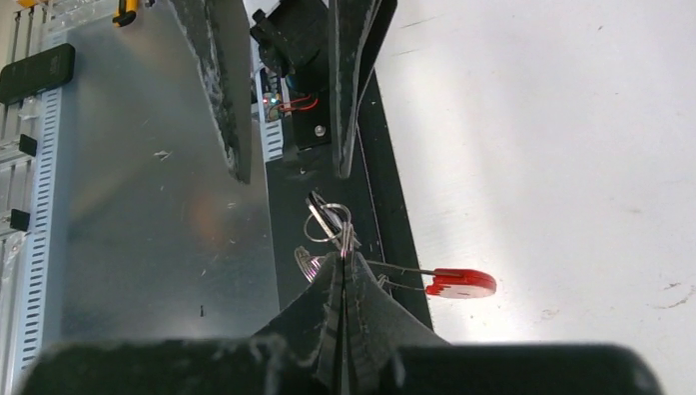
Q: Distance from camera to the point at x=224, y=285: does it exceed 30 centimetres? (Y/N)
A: Y
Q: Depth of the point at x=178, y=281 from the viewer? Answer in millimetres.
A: 535 millimetres
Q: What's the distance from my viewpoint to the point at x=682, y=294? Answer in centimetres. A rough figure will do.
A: 40 centimetres
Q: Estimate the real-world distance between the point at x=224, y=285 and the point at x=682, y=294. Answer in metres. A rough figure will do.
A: 0.48 metres
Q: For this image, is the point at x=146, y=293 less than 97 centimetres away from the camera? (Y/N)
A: Y
